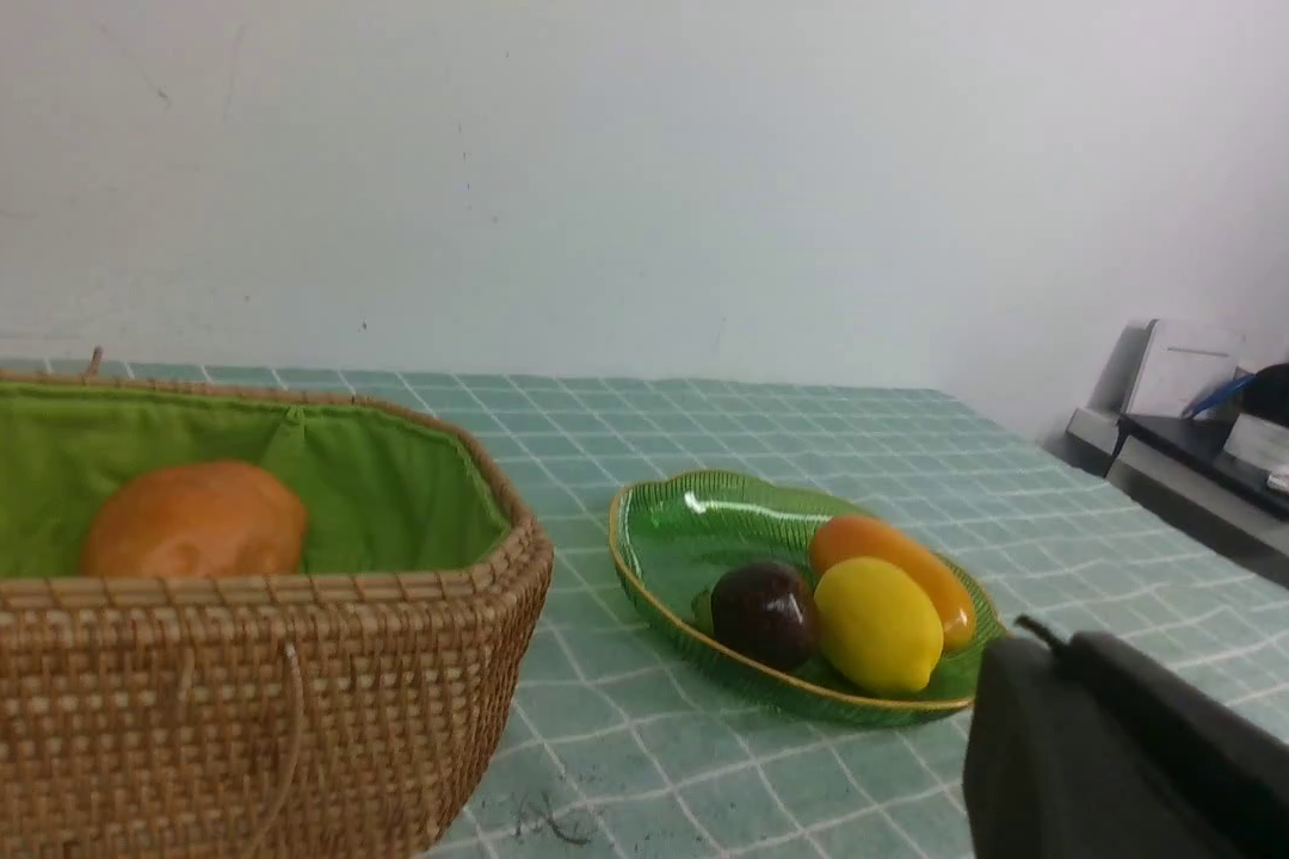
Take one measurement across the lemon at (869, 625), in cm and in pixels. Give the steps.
Real span ≈ 6.2 cm
Endpoints: (821, 625), (941, 625)
Span in the image = 941 - 821 = 120 px
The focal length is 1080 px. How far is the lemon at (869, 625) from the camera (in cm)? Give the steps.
Depth = focal length × real span / span in the image = 1080 × 6.2 / 120 = 55.8 cm
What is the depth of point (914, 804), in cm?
50.7
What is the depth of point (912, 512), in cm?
84.8
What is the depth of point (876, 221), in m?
1.02
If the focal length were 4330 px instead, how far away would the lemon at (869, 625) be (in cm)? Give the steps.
Depth = focal length × real span / span in the image = 4330 × 6.2 / 120 = 223.7 cm
